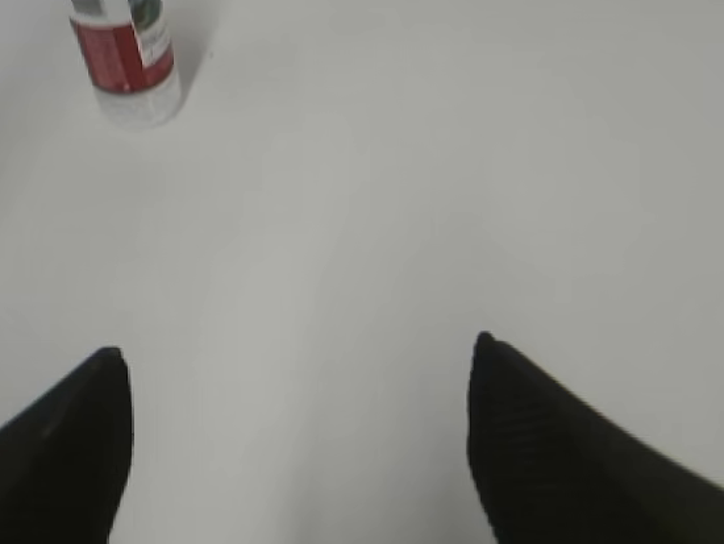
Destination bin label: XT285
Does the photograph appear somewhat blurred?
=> Yes, the photograph appears somewhat blurred.
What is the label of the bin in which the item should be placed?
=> The destination bin is labelled XT285.
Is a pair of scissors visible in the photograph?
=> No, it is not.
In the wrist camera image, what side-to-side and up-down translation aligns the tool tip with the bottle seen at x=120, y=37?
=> 0.109 meters left, then 0.025 meters up
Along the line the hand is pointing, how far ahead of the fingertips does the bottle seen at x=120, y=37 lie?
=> 0.344 meters
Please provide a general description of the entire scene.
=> A plain, pale grey surface fills most of the view. A cylindrical object with a red band and a clear or pale base stands near the upper left corner, partly cut off by the top edge. Two dark gripper fingers extend into the view from the lower left and lower right.
